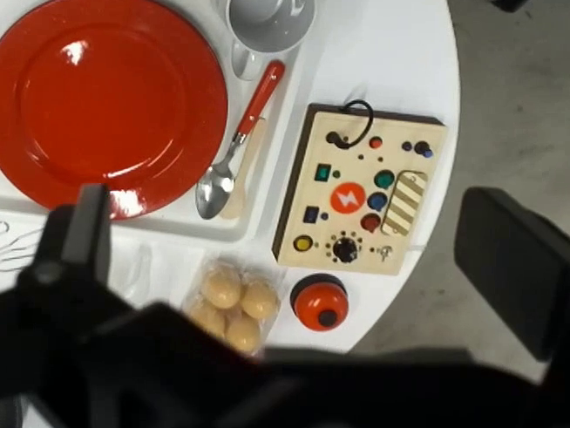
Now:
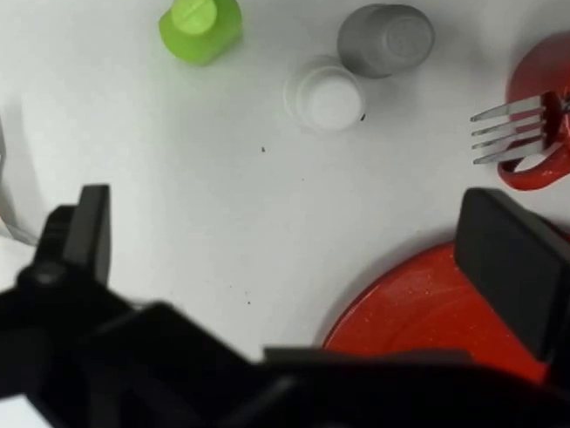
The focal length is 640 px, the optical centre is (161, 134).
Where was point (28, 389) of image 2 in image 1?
on the gripper
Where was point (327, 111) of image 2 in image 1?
out of view
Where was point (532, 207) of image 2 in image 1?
out of view
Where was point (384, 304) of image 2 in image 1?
[39, 25]
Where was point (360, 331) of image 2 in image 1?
[22, 40]
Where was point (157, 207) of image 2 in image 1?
out of view
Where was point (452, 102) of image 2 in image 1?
out of view
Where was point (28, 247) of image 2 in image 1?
out of view
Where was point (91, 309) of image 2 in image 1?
on the gripper
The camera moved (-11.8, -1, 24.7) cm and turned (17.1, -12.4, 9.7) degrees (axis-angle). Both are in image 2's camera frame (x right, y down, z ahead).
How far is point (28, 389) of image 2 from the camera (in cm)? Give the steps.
Match in image 1: it moves with the camera, so can't triangulate
Depth by eye ≈ 11.7 cm
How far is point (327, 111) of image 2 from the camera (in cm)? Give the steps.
Match in image 1: out of view, so can't triangulate
Depth by eye ≈ 33.2 cm
